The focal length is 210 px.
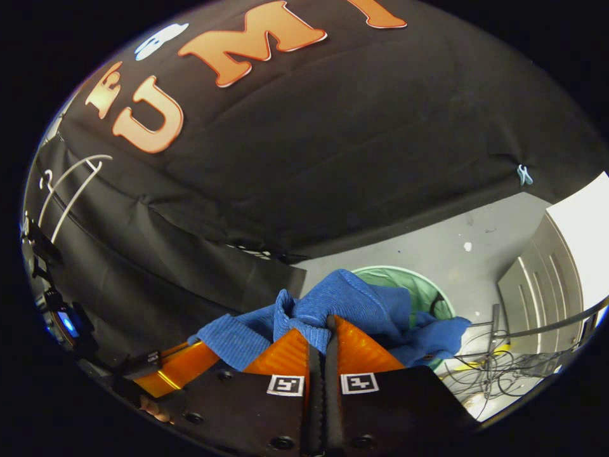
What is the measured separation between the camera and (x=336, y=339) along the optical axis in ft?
0.349

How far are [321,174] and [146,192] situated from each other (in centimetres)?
79.5

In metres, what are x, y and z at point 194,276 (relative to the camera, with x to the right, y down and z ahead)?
(-0.542, 0.260, 0.865)

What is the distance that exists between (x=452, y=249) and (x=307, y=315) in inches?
38.94

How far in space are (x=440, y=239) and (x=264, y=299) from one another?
40.71 inches

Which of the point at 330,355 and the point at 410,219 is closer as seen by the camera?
the point at 330,355

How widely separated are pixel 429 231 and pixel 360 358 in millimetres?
1078

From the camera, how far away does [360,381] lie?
0.203 feet

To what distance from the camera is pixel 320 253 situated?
1.213 meters

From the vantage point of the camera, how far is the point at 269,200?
863 millimetres

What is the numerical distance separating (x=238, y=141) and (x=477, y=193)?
1.156m

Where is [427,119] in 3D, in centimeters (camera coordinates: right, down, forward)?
(42.9, -45.1, 52.9)

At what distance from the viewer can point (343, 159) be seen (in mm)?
701

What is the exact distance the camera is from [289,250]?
1.186 metres

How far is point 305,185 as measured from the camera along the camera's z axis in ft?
2.625

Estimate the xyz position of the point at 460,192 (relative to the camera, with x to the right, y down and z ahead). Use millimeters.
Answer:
(782, -217, 787)

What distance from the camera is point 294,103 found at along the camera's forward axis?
0.521 meters

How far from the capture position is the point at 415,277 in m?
0.423

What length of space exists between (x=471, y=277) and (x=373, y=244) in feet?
1.925

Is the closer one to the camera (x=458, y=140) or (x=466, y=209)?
(x=458, y=140)

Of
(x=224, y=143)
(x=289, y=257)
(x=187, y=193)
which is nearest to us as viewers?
(x=224, y=143)

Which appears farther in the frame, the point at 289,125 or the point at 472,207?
the point at 472,207

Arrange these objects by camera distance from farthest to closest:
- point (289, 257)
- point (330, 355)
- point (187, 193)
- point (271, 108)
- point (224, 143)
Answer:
point (289, 257) → point (187, 193) → point (224, 143) → point (271, 108) → point (330, 355)
